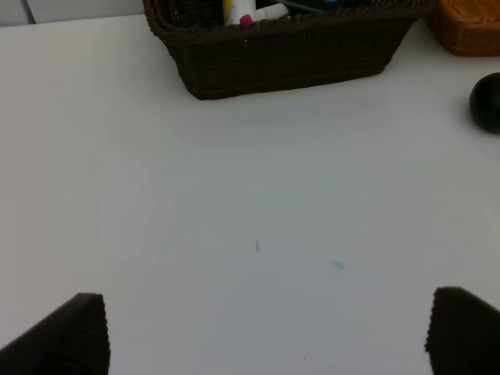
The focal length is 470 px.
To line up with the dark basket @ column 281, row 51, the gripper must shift right.
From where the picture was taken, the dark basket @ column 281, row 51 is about 0.497 m away.
